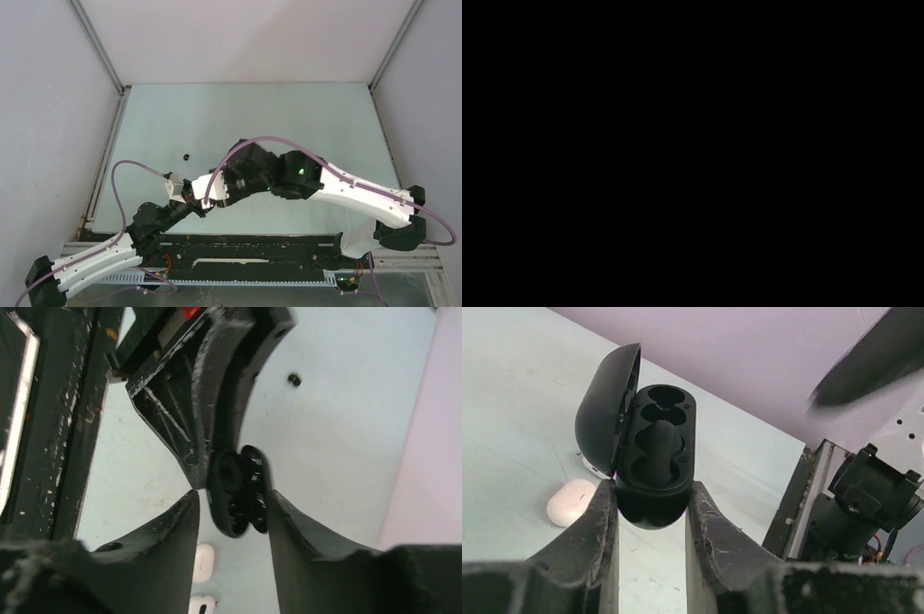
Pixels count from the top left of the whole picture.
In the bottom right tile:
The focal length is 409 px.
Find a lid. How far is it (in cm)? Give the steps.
Pixel: (601, 416)
Opposite edges: (582, 399), (625, 412)
Size in the image = sqrt((625 - 582)**2 + (412 - 399)**2) = 45 px
Physical size ~ 1.3 cm
Distance from the camera = focal length * physical size / size in the image = 409 * 1.3 / 45 = 11.8 cm
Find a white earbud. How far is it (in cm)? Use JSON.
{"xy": [571, 501], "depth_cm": 41.7}
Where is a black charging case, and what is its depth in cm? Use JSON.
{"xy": [654, 454], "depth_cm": 12.5}
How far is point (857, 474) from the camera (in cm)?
44.2
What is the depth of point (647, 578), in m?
0.397
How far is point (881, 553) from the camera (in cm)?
52.2
